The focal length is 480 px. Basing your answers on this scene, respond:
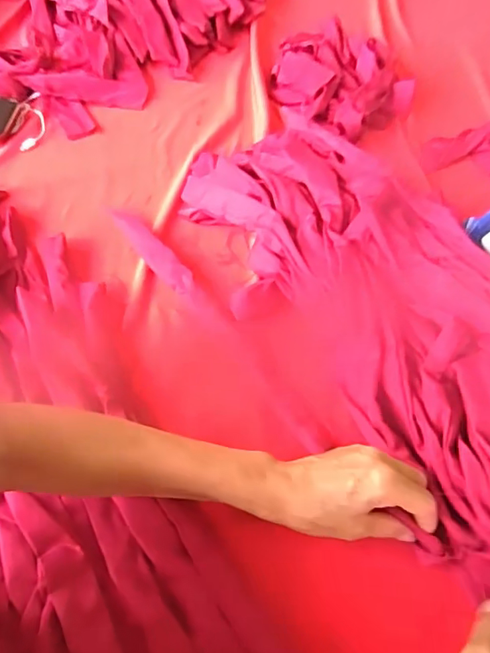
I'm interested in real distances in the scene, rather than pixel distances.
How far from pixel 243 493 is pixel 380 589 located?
5.53 inches

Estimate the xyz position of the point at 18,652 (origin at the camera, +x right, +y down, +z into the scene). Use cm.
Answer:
(-16.5, 23.7, 28.6)

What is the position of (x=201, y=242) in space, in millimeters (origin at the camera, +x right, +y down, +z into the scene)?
(-55, -86, 593)

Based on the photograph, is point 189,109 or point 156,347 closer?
point 156,347

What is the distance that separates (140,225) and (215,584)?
40.8cm

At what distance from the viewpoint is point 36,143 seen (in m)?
0.69

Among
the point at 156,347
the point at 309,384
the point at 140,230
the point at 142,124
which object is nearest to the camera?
the point at 309,384

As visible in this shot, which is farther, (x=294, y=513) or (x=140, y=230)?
(x=140, y=230)

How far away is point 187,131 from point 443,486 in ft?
1.85

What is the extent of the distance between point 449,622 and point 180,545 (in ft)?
0.71

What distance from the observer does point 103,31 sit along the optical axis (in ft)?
2.66

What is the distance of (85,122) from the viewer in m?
0.73

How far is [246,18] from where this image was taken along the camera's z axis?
911 mm

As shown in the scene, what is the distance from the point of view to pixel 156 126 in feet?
2.37

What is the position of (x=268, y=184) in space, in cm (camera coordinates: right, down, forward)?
(2.0, -14.1, 58.1)

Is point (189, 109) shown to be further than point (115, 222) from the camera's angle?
Yes

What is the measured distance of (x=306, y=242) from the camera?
1.764 ft

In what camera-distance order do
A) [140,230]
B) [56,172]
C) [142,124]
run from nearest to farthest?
[140,230], [56,172], [142,124]

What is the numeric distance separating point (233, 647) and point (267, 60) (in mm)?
993

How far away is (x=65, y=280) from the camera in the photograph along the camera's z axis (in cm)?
51.8

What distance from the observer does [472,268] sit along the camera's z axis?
49.7 cm

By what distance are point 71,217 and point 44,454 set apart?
1.257ft

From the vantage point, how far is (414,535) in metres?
0.36
